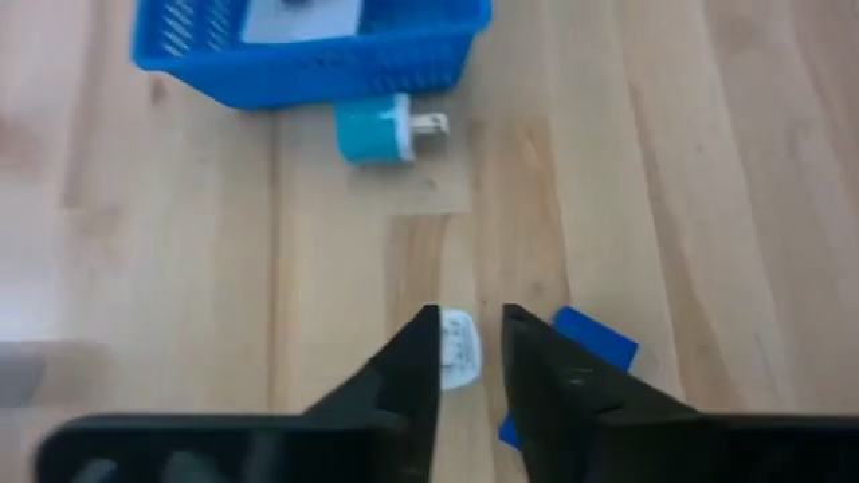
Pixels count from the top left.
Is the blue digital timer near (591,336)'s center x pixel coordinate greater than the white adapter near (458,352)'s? yes
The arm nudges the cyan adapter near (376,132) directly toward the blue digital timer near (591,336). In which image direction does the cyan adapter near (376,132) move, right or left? right
